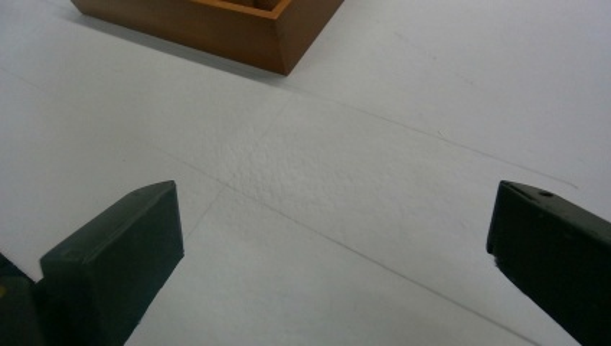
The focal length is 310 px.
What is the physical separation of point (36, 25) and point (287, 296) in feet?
1.278

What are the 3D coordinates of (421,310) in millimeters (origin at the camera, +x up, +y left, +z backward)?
(-70, -59, -157)

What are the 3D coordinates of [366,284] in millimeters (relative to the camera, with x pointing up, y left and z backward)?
(-60, -33, -166)

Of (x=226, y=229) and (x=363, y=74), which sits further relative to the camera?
(x=363, y=74)

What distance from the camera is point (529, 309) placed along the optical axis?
152 mm

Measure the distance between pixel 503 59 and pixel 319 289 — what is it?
212mm

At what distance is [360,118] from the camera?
219mm

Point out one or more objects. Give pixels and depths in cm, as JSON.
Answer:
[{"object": "box", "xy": [238, 29], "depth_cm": 22.9}]

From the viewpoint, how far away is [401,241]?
175 millimetres

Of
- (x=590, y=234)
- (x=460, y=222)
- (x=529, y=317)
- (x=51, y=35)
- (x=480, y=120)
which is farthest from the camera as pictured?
(x=51, y=35)

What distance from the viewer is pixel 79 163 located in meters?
0.232

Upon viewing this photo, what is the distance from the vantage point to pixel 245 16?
21.5 centimetres

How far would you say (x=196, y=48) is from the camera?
277 mm

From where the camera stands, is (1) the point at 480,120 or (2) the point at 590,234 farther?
(1) the point at 480,120

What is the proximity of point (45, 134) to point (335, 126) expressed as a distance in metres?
0.232

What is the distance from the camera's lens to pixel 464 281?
0.161 meters

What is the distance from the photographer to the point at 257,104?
238 millimetres

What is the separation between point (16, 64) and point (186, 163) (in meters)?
0.234
